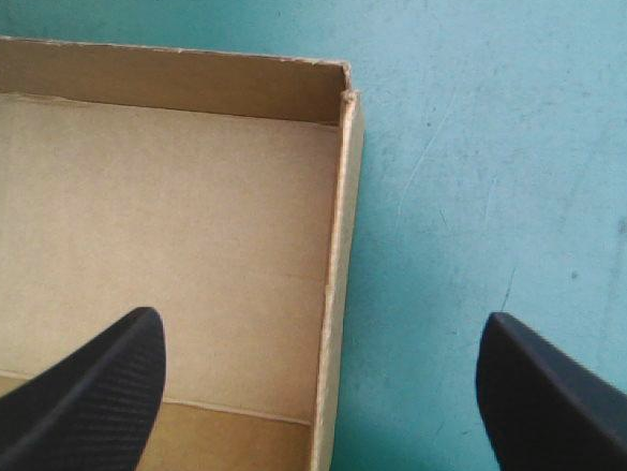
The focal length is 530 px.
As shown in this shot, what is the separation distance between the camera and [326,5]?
0.31m

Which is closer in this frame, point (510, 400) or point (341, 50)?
point (510, 400)

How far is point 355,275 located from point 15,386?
212 millimetres

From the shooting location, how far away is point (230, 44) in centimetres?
31.4

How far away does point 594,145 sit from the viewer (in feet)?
0.95

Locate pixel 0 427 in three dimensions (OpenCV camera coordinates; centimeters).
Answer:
(-4.2, 2.6, 7.4)

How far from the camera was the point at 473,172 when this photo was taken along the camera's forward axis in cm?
30.0

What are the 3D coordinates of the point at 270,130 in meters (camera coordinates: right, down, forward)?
(-0.026, -0.063, 0.312)

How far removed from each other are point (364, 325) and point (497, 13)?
0.19 metres

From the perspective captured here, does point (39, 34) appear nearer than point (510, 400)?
No

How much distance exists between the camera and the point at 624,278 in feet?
0.95

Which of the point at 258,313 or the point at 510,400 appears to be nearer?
the point at 510,400

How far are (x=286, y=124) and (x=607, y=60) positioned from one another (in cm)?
18.1

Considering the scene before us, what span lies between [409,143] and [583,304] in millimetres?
129

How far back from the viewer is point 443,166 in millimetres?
302

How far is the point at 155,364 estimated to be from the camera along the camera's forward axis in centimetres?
11.7

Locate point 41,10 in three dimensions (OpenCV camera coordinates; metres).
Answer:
(-0.170, -0.141, 0.327)

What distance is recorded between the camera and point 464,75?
0.979 ft

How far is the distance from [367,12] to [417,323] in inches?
7.18

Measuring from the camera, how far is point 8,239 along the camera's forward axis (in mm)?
331
